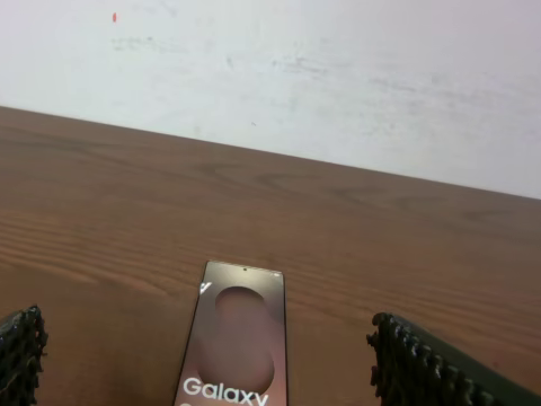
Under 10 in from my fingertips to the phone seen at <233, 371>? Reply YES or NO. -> YES
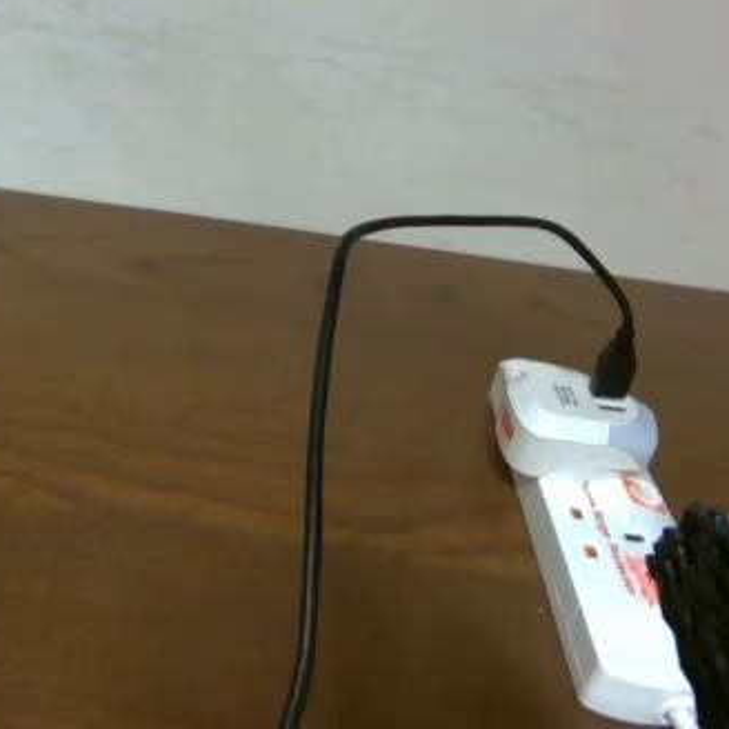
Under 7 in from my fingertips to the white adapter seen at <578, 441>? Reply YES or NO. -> NO
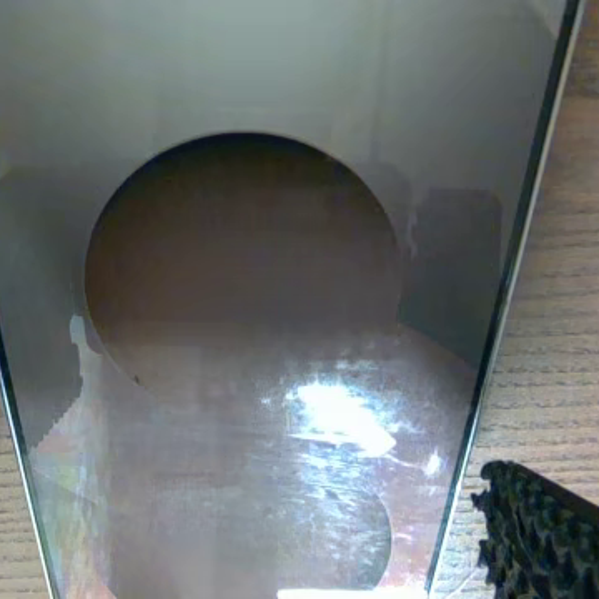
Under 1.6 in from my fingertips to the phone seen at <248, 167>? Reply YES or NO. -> NO
